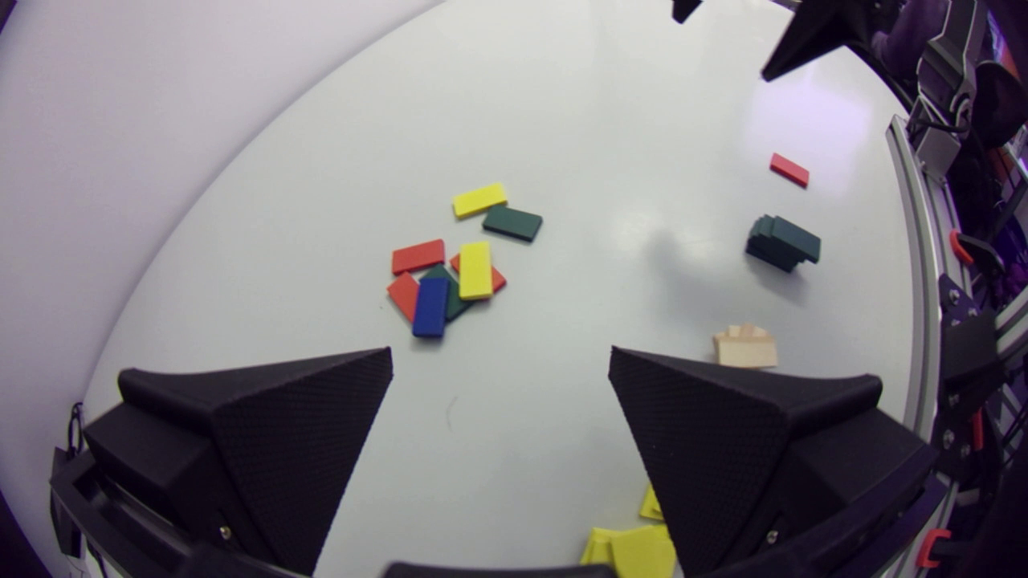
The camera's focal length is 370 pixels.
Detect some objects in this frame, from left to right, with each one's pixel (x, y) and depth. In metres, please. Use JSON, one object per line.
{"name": "red block", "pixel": [403, 291], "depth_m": 0.257}
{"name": "blue block", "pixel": [431, 305], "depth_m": 0.239}
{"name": "red block", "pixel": [431, 253], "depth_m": 0.271}
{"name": "dark green block", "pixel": [456, 306], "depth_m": 0.242}
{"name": "yellow block", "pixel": [475, 201], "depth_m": 0.290}
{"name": "yellow block", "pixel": [475, 277], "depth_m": 0.244}
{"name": "dark green block", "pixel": [504, 220], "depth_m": 0.273}
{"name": "yellow block", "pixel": [597, 547], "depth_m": 0.129}
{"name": "yellow block", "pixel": [650, 507], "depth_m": 0.150}
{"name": "light wooden block", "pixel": [755, 352], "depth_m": 0.170}
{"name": "dark green block", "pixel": [773, 246], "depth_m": 0.203}
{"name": "red block", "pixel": [780, 164], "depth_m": 0.252}
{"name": "dark green block", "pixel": [803, 241], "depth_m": 0.188}

